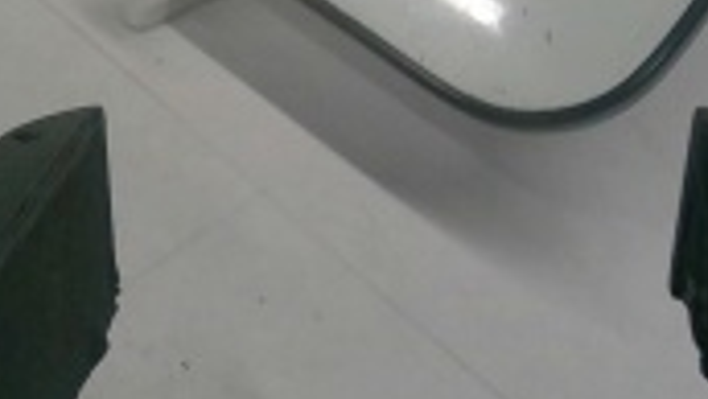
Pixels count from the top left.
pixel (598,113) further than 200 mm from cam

No.

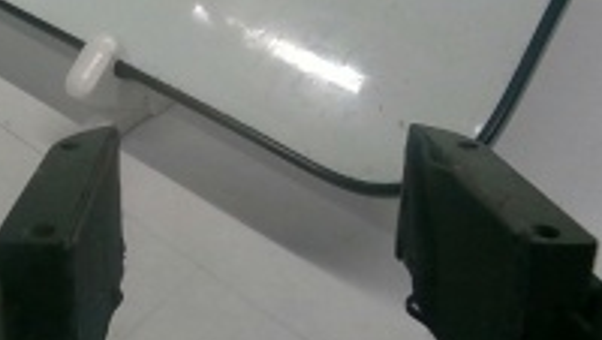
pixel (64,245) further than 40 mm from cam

Yes.

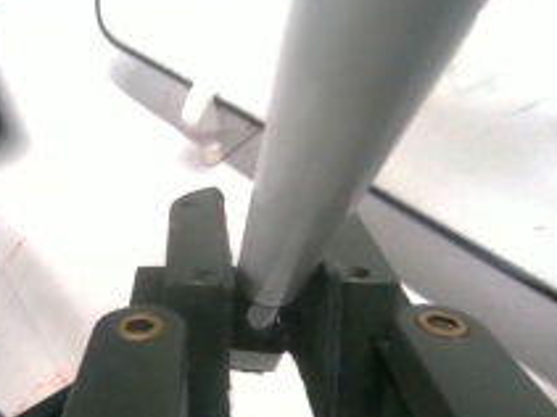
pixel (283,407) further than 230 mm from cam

No.

